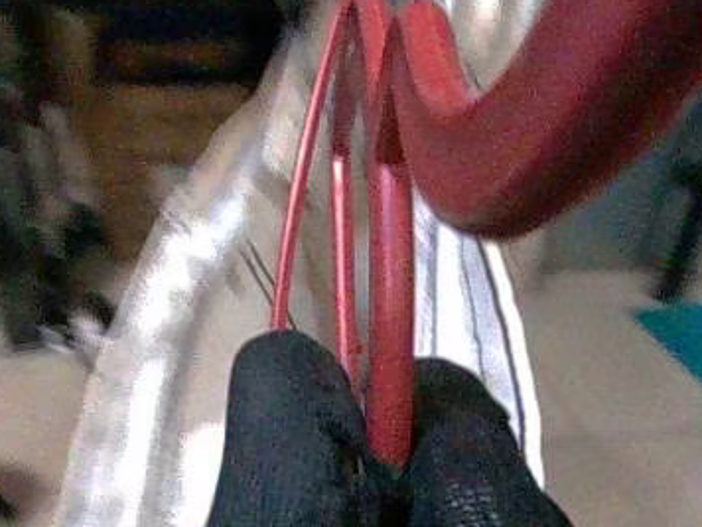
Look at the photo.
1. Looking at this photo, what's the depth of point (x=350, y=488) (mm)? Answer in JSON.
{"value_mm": 65}
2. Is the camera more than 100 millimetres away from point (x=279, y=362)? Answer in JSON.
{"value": false}
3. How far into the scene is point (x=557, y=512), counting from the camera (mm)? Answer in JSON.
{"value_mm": 68}
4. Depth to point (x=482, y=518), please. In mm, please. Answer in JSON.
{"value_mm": 64}
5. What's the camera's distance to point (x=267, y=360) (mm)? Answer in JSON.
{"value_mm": 81}
